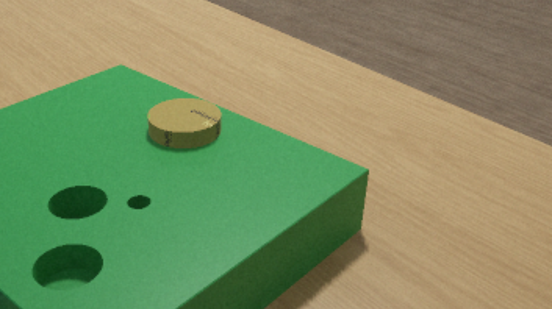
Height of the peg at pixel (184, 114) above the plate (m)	0.01m
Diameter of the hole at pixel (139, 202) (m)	0.01m
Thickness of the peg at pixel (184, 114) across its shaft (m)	0.04m
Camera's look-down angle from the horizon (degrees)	31 degrees
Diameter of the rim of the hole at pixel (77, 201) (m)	0.03m
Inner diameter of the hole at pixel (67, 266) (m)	0.03m
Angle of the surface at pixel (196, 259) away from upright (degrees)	90 degrees
